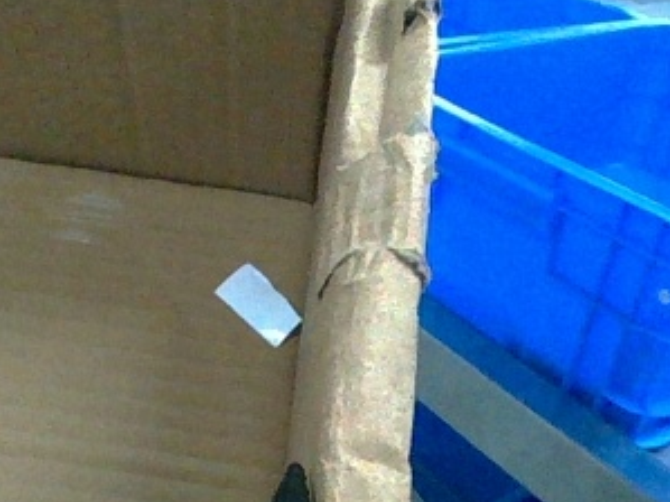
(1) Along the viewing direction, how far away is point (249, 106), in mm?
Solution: 295 mm
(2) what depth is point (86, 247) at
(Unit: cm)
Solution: 31.4 cm
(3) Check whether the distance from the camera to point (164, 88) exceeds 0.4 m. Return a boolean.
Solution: False
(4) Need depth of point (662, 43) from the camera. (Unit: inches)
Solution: 37.5 in
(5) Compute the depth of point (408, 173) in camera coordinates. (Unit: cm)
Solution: 9.9 cm
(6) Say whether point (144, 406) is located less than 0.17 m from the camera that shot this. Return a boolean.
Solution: False
